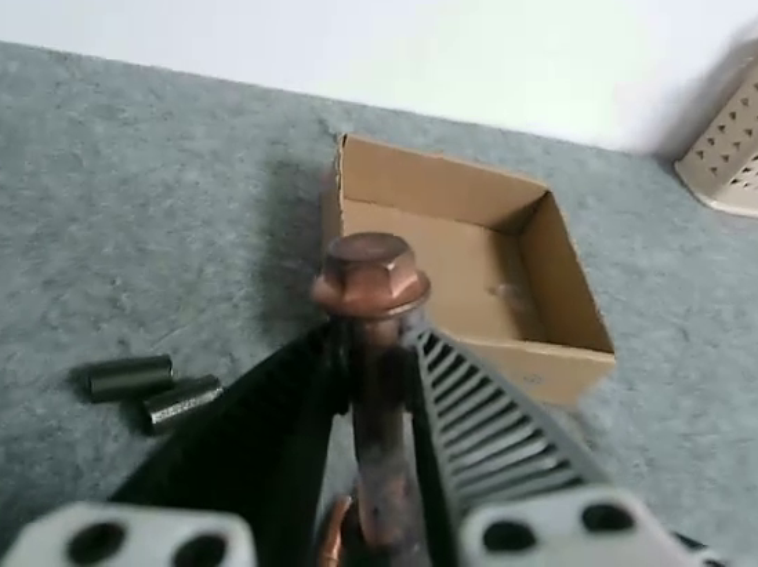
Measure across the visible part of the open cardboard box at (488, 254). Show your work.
Actual span ≈ 20.3 cm
Opposite edges: (337, 143), (612, 345)
Span in the image = √((612 - 337)² + (345 - 143)²) = 341 px
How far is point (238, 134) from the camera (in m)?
0.440
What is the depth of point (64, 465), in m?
0.252
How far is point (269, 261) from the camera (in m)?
0.367
